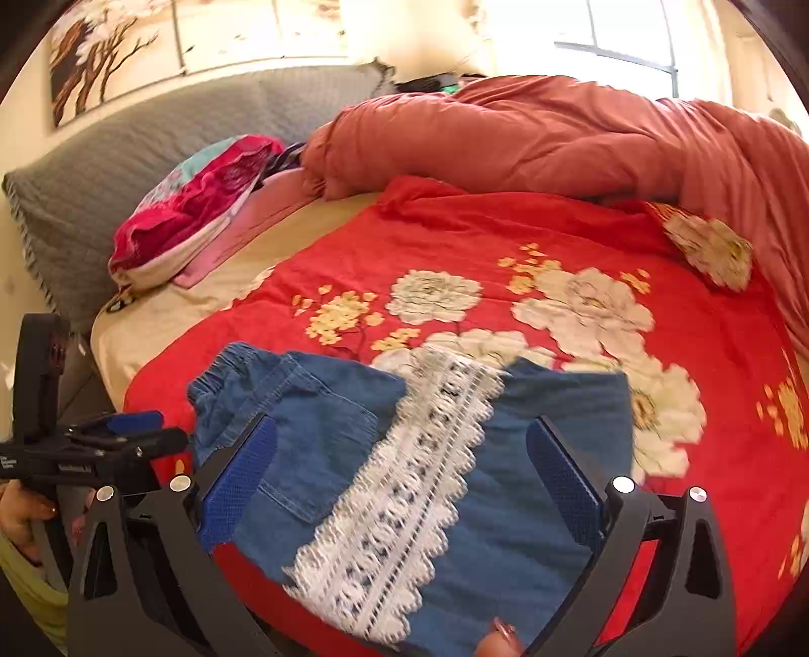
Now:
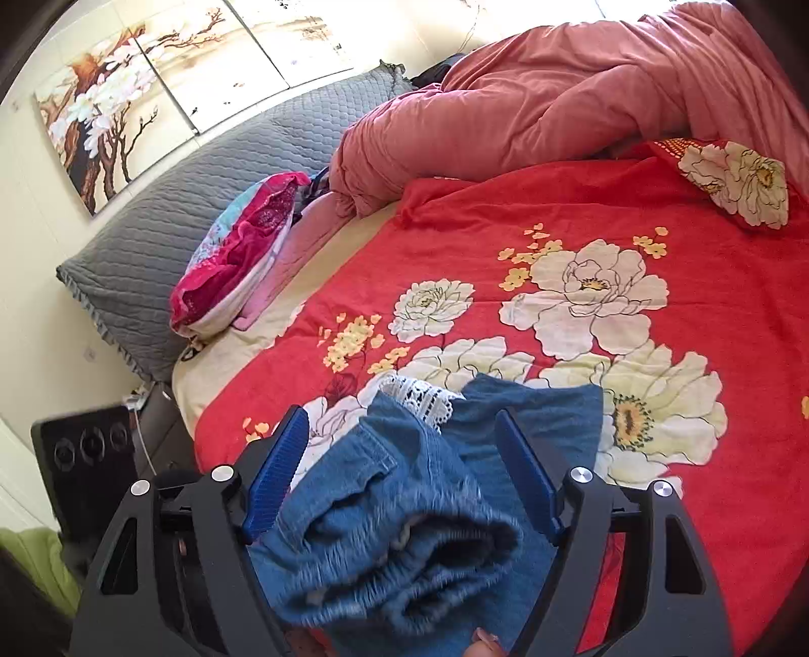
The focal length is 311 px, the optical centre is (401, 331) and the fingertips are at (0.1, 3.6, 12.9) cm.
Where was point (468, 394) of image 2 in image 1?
[513, 373]
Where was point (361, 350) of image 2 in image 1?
[356, 326]
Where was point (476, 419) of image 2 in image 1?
[524, 395]
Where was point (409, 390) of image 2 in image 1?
[451, 363]
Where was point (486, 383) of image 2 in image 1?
[525, 366]
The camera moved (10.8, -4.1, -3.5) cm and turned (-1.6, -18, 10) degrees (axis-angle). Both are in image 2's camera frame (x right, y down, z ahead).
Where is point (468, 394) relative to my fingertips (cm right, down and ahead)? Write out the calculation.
Same point in image 1: (513, 373)
Lens distortion: small
Without the rotation = (513, 373) rotated by (1.6, 18, -10) degrees = (648, 338)
Parallax in x = 648 - 468 = 180 px
Pixels from centre = 648 - 401 = 247 px
Depth = (focal length × move right - pixels from centre × move ahead) / parallax = (311 × 10.8 - 247 × (-3.5)) / 180 = (3358.8 - (-864.5)) / 180 = 4223.3 / 180 = 23.5 cm
Right of the camera ≈ 5.2 cm
Down from the camera ≈ 4.9 cm
From the fingertips = (right, down, depth) - fingertips = (5.2, 4.9, 23.5) - (0.1, 3.6, 12.9) = (5.1, 1.3, 10.6) cm
Between the fingers? no
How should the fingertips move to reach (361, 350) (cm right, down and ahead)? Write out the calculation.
Same point in image 1: (356, 326)
Lens distortion: small
Without the rotation = (356, 326) rotated by (1.6, 18, -10) degrees = (453, 317)
Parallax in x = 453 - 361 = 92 px
Pixels from centre = 453 - 401 = 52 px
Depth = (focal length × move right - pixels from centre × move ahead) / parallax = (311 × 10.8 - 52 × (-3.5)) / 92 = (3358.8 - (-182)) / 92 = 3540.8 / 92 = 38.5 cm
Right of the camera = (x - centre x) × depth / focal length = (361 - 401) × 38.5 / 311 = -5.0 cm
Down from the camera = (y - centre y) × depth / focal length = (350 - 331) × 38.5 / 311 = 2.4 cm
From the fingertips = (right, down, depth) - fingertips = (-5.0, 2.4, 38.5) - (0.1, 3.6, 12.9) = (-5.1, -1.2, 25.6) cm
Between the fingers? no
